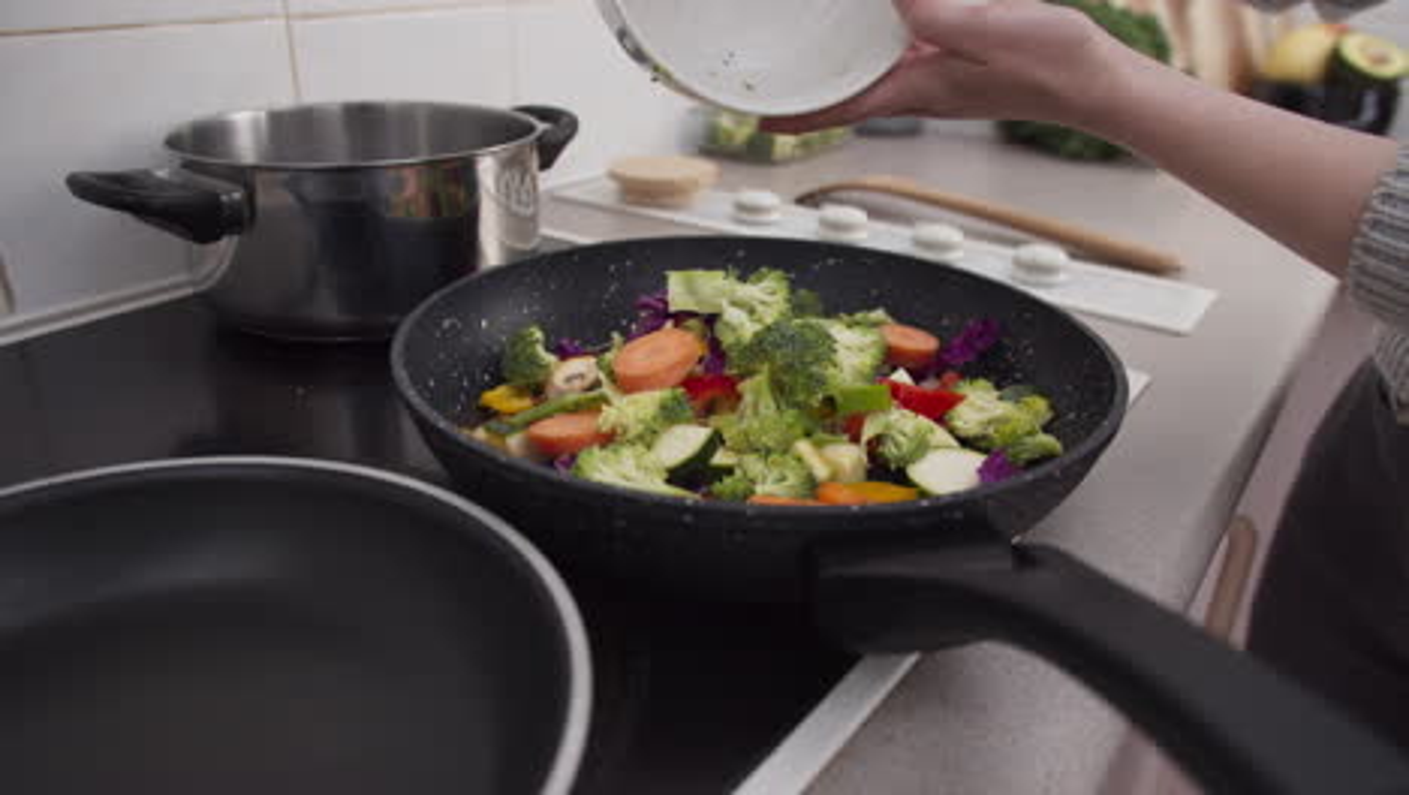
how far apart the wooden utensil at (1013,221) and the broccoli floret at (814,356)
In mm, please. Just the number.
436

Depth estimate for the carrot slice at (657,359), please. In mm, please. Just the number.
575

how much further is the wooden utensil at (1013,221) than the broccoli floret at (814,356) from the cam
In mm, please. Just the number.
383

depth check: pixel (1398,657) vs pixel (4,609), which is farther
pixel (1398,657)

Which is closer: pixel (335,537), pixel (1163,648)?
pixel (1163,648)

